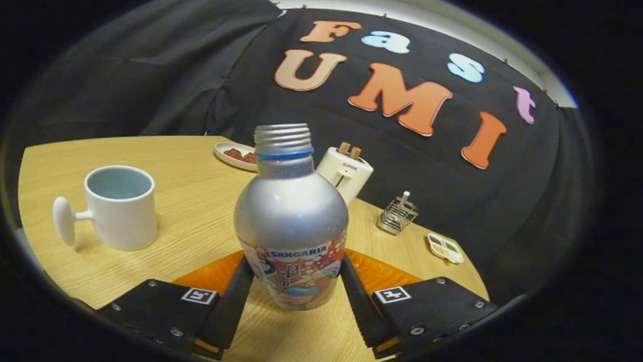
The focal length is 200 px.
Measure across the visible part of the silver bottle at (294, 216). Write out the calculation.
True size ~ 6.3 cm
Opposite edges: (235, 208), (348, 224)
Size in the image = sqrt((348 - 235)**2 + (224 - 208)**2) = 114 px
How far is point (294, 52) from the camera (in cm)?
79.0
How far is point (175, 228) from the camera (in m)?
0.250
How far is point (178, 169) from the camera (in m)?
0.416
